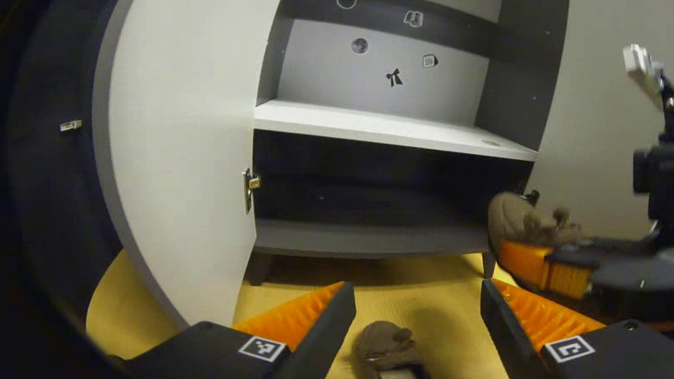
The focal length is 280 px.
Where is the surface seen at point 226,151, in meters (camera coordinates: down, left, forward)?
(-0.039, 0.117, 0.268)

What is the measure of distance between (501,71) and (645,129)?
16.05 inches

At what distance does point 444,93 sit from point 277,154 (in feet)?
1.422

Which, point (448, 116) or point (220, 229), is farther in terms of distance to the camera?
point (448, 116)

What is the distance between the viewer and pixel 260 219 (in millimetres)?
472

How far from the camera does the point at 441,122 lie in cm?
58.7

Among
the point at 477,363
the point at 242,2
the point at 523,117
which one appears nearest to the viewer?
the point at 242,2

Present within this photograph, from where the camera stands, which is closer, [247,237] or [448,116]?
[247,237]

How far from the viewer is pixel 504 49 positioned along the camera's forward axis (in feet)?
1.558

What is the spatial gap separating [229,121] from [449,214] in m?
0.472

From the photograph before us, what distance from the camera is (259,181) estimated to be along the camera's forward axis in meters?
0.380

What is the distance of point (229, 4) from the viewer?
163 millimetres

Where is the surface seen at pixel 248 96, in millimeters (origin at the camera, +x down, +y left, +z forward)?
(-120, 113, 302)

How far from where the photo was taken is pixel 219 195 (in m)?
0.263

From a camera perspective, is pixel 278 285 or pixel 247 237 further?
pixel 278 285

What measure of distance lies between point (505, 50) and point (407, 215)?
0.499m

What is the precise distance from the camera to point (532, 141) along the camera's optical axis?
0.408 meters

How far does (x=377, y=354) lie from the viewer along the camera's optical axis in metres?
0.317

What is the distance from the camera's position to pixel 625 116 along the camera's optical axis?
19.6 centimetres

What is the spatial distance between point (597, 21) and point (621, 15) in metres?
0.054

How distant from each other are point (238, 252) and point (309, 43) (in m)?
0.501

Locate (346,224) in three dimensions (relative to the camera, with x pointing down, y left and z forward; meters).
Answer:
(0.070, -0.015, 0.483)

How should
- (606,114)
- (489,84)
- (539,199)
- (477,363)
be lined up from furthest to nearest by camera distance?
(489,84)
(539,199)
(477,363)
(606,114)
